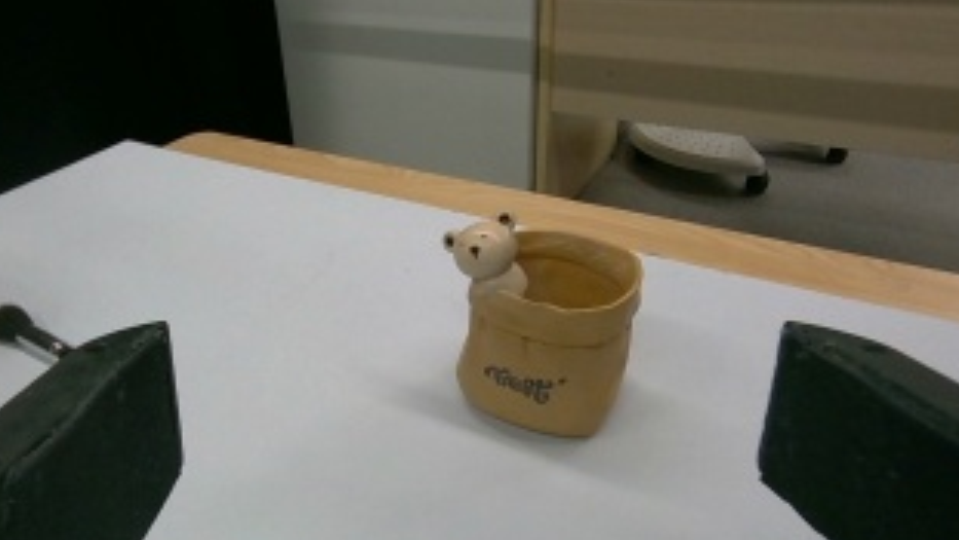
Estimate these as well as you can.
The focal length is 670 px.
Does the width of the tan cup exceed 20 centimetres? no
